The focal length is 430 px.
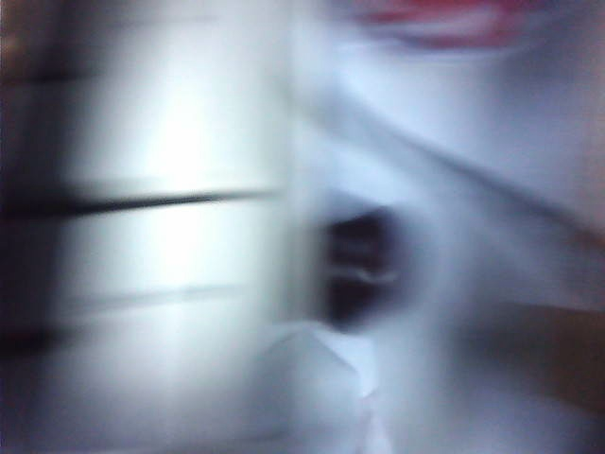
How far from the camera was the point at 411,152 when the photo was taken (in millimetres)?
108

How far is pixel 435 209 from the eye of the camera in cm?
10.7

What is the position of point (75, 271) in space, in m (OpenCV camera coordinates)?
(-0.061, 0.012, 0.113)

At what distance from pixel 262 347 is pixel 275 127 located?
2.22 inches

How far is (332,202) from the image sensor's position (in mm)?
104

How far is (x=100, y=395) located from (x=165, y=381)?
16mm

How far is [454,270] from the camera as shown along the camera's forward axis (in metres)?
0.106

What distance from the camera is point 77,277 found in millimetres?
113

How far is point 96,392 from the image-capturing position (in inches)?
4.27

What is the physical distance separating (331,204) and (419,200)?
0.022m

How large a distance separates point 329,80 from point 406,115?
0.022m

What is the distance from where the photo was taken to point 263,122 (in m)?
0.105

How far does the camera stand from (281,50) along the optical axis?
0.351 feet

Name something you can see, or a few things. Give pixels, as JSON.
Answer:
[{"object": "wet wipes", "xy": [321, 388]}]

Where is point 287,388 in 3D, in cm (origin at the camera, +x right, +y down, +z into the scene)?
(-0.5, 4.3, 11.3)
